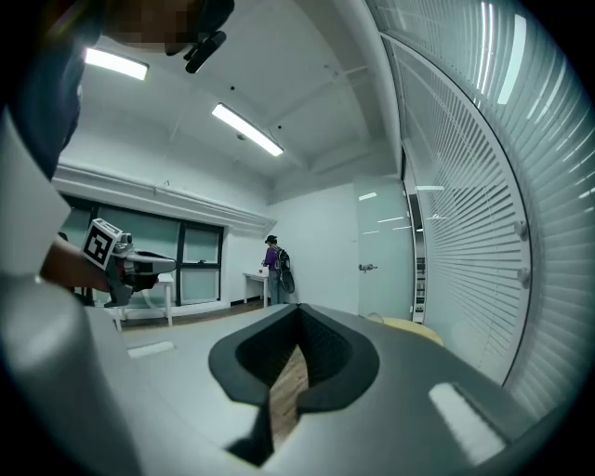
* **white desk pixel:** 265,276
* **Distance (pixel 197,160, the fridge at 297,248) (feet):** not visible
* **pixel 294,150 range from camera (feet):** 9.2
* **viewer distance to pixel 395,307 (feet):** 5.4
